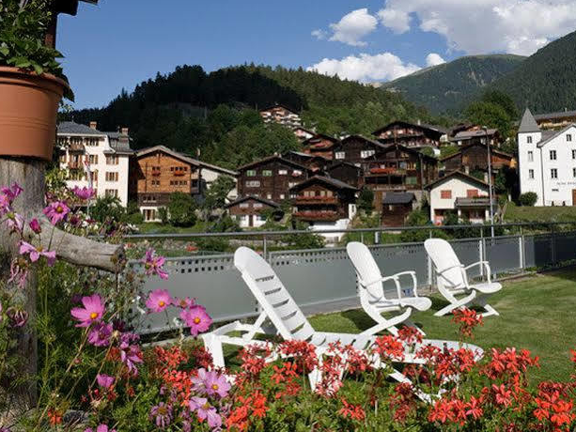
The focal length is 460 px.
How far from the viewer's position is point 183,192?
56019 millimetres

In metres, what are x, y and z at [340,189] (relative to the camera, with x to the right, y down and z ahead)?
(5.76, -2.92, 49.98)

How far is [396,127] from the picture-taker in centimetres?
6995

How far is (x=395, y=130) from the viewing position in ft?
230

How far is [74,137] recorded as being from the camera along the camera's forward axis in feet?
164

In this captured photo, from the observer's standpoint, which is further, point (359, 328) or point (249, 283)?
point (359, 328)

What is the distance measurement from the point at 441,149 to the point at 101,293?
71.6m

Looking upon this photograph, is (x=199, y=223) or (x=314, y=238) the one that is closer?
(x=314, y=238)

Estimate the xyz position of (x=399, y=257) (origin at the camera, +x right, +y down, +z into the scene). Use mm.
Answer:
(1903, 711, 7743)

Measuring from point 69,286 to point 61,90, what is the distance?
1.30 meters

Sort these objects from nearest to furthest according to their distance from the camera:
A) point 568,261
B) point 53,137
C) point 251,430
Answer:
point 251,430, point 53,137, point 568,261

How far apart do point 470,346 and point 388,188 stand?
52.6 metres

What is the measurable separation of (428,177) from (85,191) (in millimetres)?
56851

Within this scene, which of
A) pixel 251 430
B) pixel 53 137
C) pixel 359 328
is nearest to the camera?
pixel 251 430

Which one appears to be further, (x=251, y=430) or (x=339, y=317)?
(x=339, y=317)

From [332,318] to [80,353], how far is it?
16.5ft

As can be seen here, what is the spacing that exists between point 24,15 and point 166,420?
5.75 ft

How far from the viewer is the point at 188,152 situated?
76.9 meters

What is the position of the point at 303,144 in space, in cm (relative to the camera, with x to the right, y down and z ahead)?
(270, -1204, 7700)

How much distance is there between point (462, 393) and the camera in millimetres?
1999

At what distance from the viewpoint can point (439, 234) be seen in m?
21.9

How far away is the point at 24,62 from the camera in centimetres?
190

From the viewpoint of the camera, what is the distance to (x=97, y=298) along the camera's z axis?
1350mm
